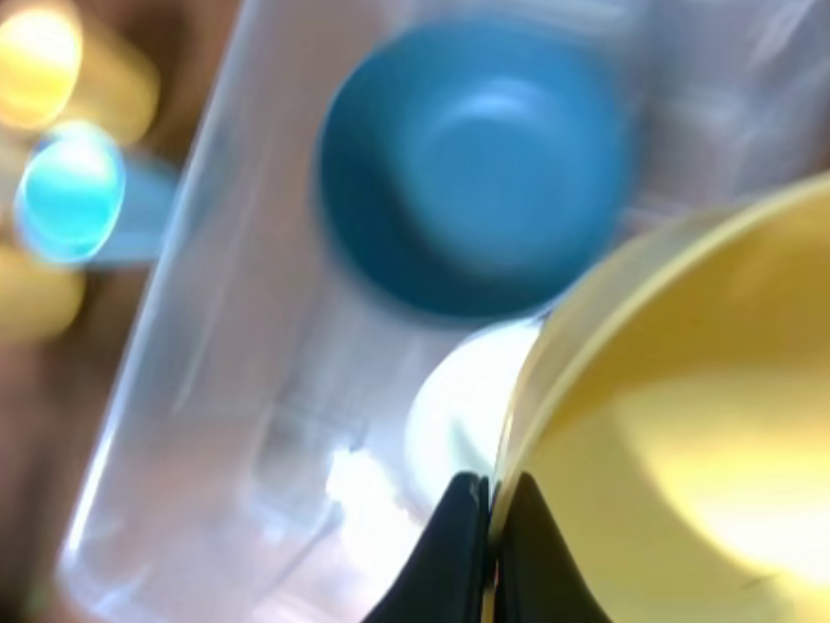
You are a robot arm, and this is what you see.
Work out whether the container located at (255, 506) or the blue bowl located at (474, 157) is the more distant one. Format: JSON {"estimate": "container"}
